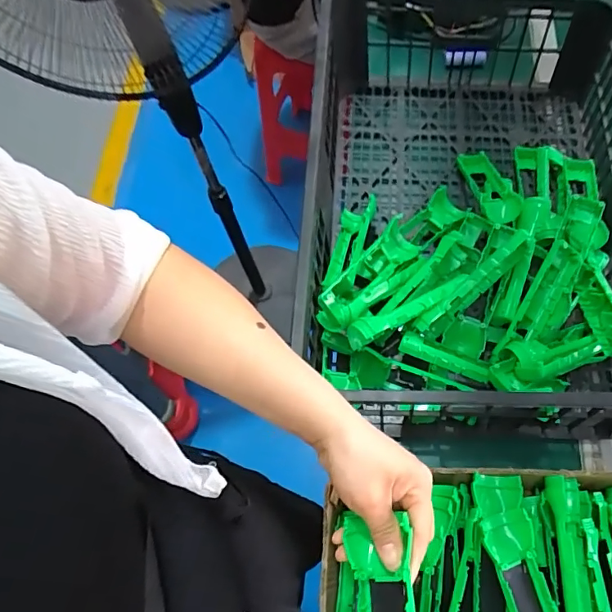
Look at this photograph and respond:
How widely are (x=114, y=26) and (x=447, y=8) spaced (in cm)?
49.4

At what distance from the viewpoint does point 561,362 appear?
0.47m

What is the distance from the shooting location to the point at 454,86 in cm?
78.2

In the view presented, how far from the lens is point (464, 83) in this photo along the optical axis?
781mm

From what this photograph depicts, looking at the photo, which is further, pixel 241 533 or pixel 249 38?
pixel 249 38

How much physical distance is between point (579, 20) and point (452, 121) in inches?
7.87

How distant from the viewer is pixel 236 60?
2250 millimetres

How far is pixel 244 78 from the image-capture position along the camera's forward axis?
2.29 metres

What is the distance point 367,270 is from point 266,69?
1.12 m

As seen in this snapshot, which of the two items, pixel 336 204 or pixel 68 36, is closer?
pixel 336 204

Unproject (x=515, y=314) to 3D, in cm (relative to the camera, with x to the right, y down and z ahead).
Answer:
(24.9, 1.1, 52.5)

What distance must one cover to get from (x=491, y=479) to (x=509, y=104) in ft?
1.95

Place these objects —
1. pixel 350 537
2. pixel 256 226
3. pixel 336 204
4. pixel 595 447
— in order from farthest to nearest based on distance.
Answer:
pixel 256 226, pixel 336 204, pixel 595 447, pixel 350 537

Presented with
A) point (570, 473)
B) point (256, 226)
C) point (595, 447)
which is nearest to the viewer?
point (570, 473)

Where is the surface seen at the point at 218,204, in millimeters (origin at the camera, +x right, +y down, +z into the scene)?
(-180, -211, 1195)

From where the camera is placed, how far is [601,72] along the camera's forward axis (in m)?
0.65

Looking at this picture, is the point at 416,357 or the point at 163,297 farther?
the point at 416,357

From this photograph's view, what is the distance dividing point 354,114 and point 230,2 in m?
1.71

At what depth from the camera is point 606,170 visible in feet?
1.99

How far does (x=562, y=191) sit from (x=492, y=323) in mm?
223

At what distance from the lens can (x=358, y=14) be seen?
771 millimetres

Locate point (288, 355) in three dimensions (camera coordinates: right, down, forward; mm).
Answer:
(-9, 40, 359)

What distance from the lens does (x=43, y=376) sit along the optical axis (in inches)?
8.81
